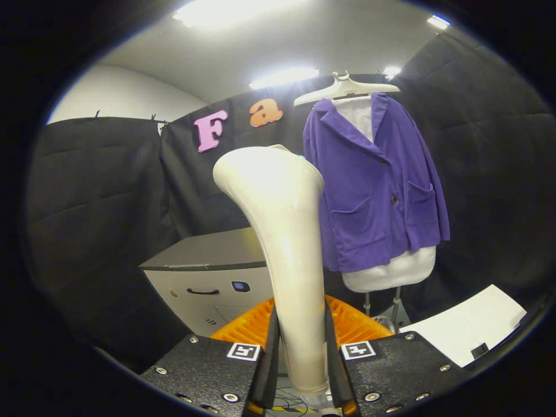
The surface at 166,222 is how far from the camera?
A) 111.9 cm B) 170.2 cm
A
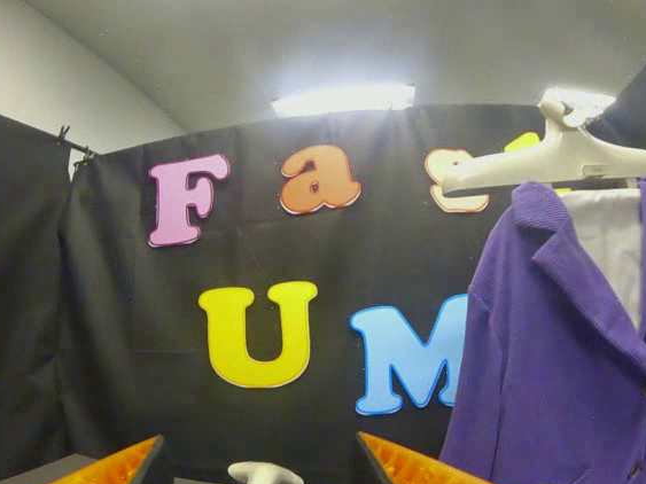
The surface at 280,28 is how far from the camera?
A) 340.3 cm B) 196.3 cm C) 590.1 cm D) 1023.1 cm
B
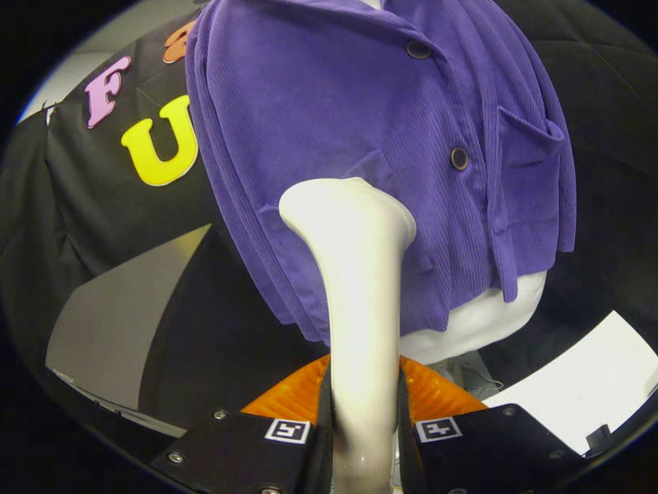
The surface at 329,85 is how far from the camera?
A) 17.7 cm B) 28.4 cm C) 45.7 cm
A
